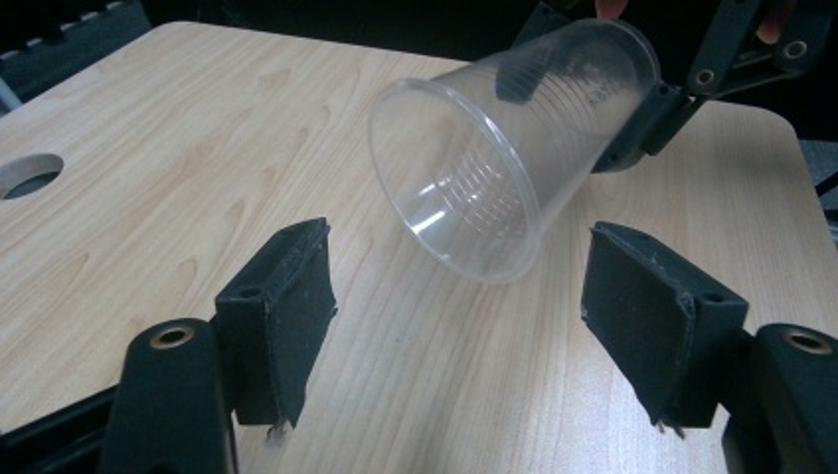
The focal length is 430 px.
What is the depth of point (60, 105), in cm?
36.2
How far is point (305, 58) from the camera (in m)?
0.406
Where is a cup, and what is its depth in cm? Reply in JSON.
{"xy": [530, 119], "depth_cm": 11.5}
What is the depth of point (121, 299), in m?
0.231
